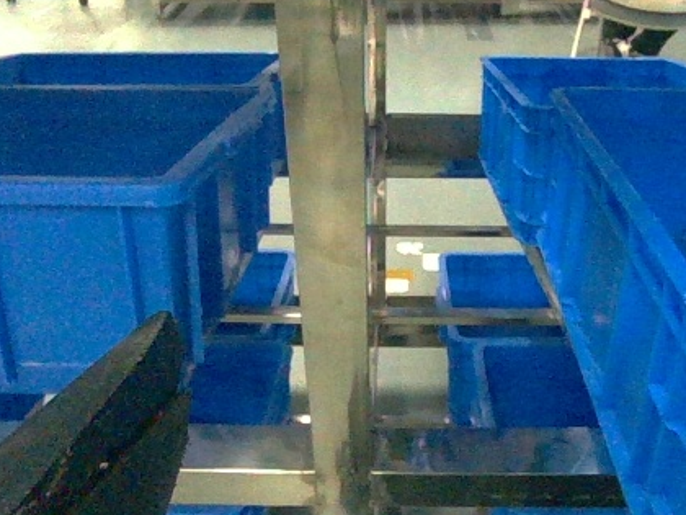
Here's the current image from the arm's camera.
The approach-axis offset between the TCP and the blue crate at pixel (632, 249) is 25.1 cm.
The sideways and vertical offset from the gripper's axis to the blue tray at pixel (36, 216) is 24.8 cm to the left and 17.1 cm down.
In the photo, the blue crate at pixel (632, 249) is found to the right of the gripper.
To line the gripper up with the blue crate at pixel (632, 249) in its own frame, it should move 13.4 cm to the right and 16.8 cm down.
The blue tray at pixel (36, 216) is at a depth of 43.8 cm.
